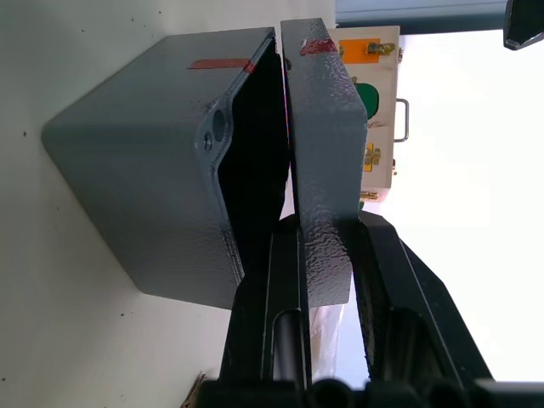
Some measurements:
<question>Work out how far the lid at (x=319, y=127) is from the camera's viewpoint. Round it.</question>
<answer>About 7 centimetres</answer>
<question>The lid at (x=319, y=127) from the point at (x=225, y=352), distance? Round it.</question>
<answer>About 5 centimetres</answer>
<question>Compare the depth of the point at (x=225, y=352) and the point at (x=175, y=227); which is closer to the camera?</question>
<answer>The point at (x=225, y=352)</answer>
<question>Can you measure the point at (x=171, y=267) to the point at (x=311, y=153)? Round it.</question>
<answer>About 5 centimetres</answer>
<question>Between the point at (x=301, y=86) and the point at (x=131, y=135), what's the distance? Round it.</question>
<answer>About 4 centimetres</answer>
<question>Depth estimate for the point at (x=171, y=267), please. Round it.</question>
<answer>About 10 centimetres</answer>
